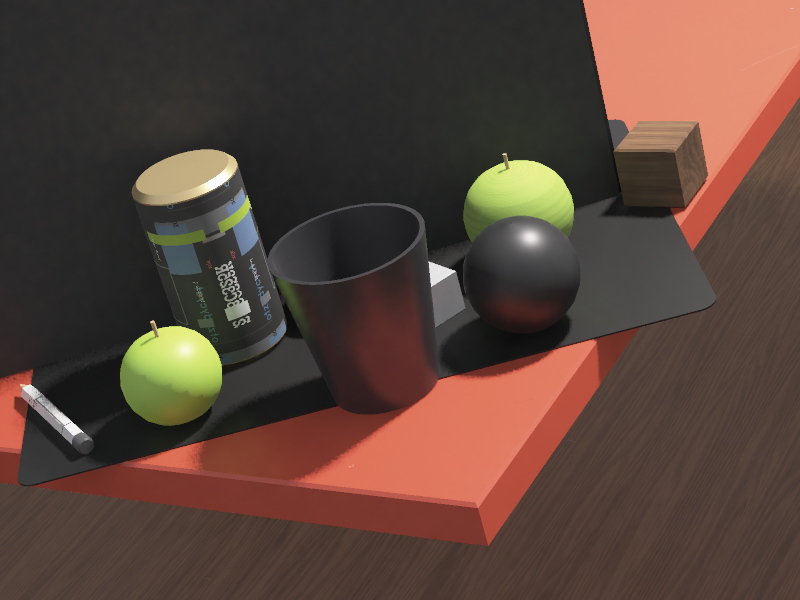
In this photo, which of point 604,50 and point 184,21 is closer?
point 184,21

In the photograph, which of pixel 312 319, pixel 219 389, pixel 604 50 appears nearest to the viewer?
pixel 312 319

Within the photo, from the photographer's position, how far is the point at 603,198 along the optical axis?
125.3cm

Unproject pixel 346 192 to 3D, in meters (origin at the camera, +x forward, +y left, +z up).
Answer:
(1.221, 0.034, 0.069)

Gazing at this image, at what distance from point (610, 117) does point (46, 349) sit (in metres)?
0.432

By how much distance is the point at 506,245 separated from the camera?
109.1cm

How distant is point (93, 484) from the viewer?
3.734 feet

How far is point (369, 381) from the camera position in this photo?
1.076 m

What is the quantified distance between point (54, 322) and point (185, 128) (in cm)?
15.7

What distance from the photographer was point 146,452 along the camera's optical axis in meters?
1.116

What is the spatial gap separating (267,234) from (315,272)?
120 millimetres

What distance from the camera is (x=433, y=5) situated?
117.5cm

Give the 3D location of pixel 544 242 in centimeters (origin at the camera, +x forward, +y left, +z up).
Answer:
(109.2, -8.3, 3.3)

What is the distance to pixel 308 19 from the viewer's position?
116.6 centimetres

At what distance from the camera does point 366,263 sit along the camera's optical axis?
1.122 m

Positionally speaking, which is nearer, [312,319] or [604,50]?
[312,319]

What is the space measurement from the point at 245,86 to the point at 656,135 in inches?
10.39
